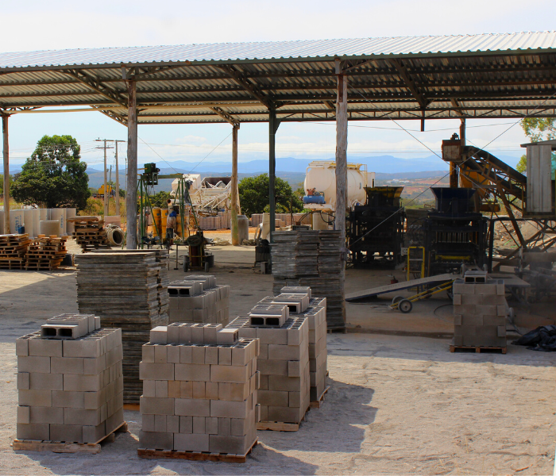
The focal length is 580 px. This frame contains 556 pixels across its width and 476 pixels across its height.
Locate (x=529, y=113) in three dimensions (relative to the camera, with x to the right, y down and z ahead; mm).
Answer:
(10677, -5280, 24641)

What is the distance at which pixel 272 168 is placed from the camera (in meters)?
20.8

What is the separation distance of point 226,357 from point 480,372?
4.97 metres

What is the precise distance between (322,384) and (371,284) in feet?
34.6

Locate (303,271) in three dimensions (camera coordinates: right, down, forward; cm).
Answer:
(52, 70, 1200)

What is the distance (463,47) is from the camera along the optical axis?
44.1 feet

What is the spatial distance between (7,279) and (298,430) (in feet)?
51.2

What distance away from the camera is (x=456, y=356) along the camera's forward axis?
10055mm

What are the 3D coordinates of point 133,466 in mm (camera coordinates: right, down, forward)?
(-1448, 2282, 5797)

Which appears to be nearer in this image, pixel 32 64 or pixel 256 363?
pixel 256 363

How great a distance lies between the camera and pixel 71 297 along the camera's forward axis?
1612 centimetres

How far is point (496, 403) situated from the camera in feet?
25.0

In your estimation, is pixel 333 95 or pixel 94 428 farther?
pixel 333 95

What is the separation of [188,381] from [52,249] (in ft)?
57.6

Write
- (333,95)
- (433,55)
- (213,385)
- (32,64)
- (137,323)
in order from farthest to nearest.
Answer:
(333,95)
(32,64)
(433,55)
(137,323)
(213,385)

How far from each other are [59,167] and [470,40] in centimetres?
4573

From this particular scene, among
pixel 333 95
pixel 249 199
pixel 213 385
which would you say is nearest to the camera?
pixel 213 385

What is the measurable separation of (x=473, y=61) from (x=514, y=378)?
9566 millimetres

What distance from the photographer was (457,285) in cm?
1021

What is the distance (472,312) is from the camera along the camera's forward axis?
10227 mm

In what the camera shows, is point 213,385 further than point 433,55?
No

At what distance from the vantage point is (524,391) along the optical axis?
8.12 meters

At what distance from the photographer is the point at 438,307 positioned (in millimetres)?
14336
